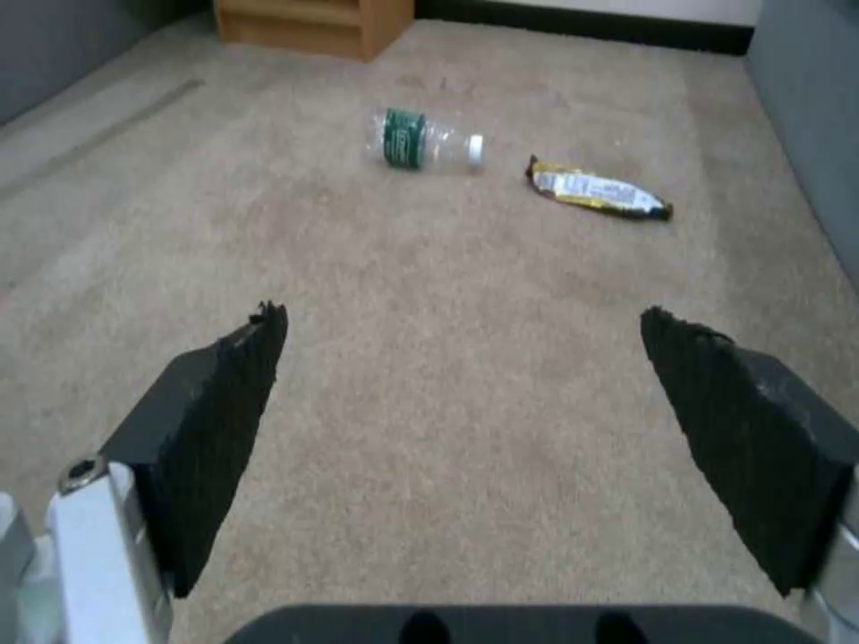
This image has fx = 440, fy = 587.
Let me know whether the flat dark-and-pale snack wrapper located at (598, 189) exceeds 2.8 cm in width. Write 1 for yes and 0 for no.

1

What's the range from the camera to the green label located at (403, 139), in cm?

64.3 cm.

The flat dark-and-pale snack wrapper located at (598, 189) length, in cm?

19.9 cm.

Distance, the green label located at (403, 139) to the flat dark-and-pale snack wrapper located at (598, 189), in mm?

282 mm.

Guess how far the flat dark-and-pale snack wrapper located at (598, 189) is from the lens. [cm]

60.4 cm.

